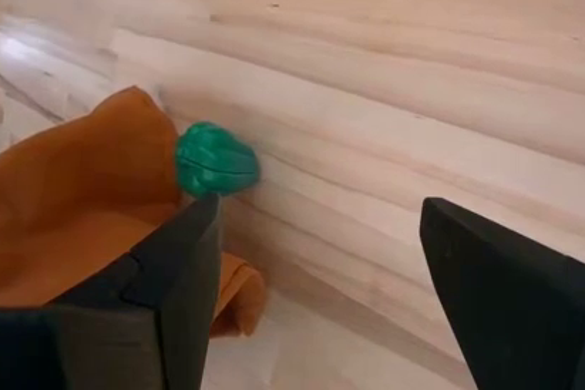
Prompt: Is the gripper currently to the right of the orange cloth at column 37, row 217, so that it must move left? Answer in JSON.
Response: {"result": true}

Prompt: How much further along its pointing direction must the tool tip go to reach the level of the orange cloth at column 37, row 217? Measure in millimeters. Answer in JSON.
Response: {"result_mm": 127}

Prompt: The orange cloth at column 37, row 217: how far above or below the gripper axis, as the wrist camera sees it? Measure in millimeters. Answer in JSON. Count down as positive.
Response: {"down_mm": 74}

